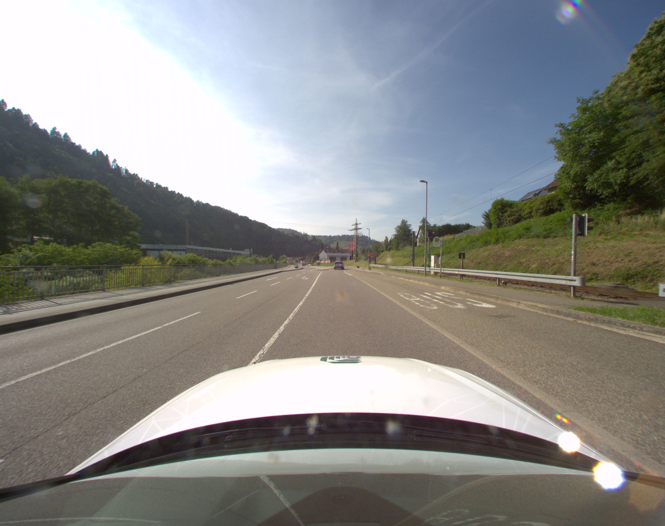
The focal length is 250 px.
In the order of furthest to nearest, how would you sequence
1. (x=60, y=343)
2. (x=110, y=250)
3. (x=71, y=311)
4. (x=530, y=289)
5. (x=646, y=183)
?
(x=110, y=250) > (x=646, y=183) > (x=530, y=289) > (x=71, y=311) > (x=60, y=343)

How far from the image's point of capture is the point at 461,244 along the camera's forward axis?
42.6 meters

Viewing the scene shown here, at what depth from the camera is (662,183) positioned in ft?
55.9

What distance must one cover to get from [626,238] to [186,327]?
84.8ft

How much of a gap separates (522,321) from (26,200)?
94766 mm

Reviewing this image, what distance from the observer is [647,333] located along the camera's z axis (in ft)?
15.2

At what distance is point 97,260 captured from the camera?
4755 centimetres

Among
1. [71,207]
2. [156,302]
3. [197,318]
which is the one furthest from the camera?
[71,207]

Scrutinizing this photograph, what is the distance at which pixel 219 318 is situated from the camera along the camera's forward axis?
6862mm

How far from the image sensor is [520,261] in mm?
23833

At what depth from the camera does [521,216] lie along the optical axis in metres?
34.9

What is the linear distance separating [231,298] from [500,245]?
3263cm

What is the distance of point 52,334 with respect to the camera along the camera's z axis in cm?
570

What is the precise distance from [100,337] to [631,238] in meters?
26.9

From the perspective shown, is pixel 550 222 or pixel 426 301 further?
pixel 550 222

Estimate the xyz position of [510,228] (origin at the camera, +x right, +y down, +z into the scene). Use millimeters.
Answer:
(23235, -4357, 33268)

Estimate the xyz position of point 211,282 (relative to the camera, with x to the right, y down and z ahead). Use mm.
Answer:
(-8743, 1415, 17350)

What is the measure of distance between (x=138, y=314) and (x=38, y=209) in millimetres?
85736

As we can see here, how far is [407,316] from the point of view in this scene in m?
6.83

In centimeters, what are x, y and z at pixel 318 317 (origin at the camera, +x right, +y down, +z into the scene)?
(-51, 153, 688)

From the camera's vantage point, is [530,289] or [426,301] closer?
[426,301]

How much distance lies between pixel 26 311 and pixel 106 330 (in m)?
3.84

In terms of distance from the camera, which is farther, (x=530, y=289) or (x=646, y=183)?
(x=646, y=183)
